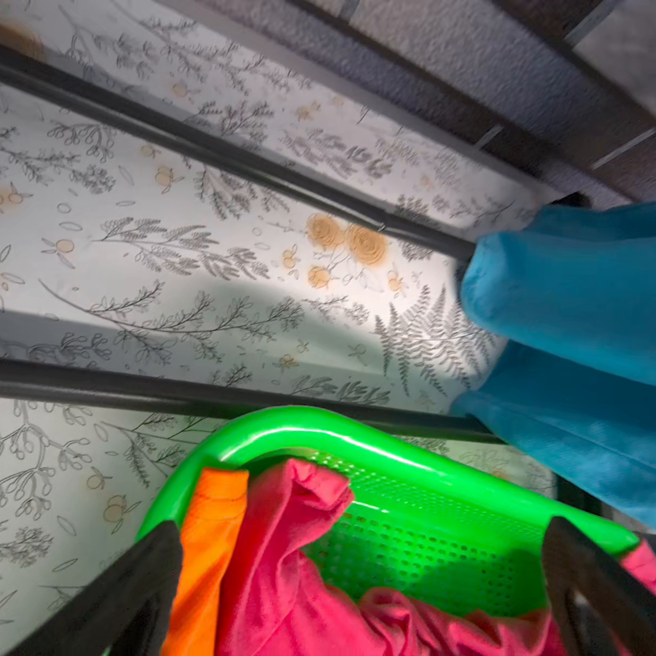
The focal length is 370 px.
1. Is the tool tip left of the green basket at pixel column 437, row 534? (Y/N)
Y
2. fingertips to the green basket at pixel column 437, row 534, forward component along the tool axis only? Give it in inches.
5.4
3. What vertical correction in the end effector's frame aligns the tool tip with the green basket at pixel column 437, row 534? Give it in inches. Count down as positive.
7.6
